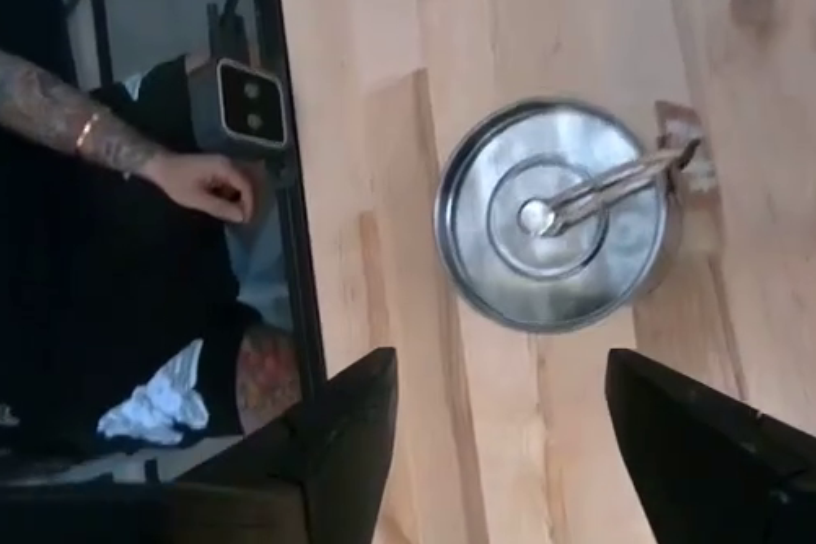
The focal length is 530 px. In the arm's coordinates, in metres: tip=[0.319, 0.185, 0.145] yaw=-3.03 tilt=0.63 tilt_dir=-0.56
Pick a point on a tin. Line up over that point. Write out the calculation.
Tin: at (549, 214)
Where the gripper would land: (647, 323)
Gap right in the image ≈ -0.013 m
Gap up in the image ≈ 0.040 m
Image right, in the arm's axes = (cos(yaw), sin(yaw)) = (cos(-3.03), sin(-3.03)) = (-0.994, -0.111)
Image up, in the arm's axes = (-sin(yaw), cos(yaw)) = (0.111, -0.994)
Move = gap right * image right + gap up * image up = -0.013 * (-0.994, -0.111) + 0.040 * (0.111, -0.994) = (0.017, -0.038) m
New position = tip + move = (0.319, 0.185) + (0.017, -0.038) = (0.336, 0.147) m
Distance to move = sqrt(0.017^2 + (-0.038)^2) = 0.042 m
Lined up already (within 0.02 m)? 0.042 >= 0.02, so no
